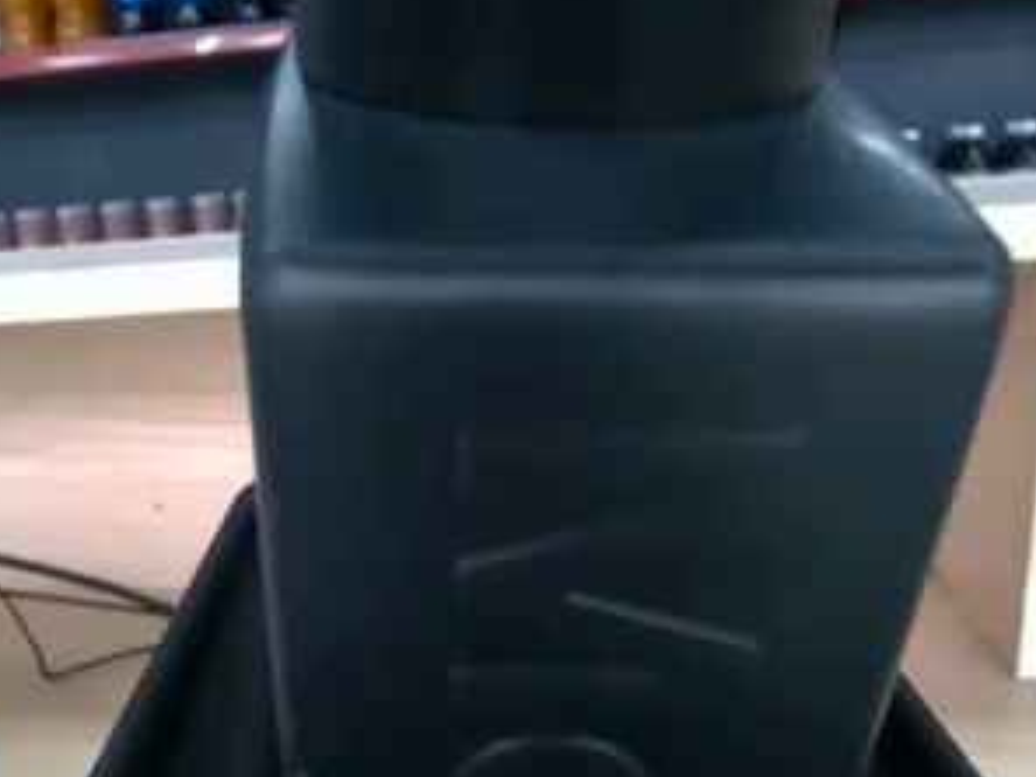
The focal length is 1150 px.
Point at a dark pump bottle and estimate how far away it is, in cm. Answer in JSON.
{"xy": [624, 288], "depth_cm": 5.2}
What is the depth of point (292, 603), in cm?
6.2
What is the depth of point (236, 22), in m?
1.779
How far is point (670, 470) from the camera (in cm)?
5.7
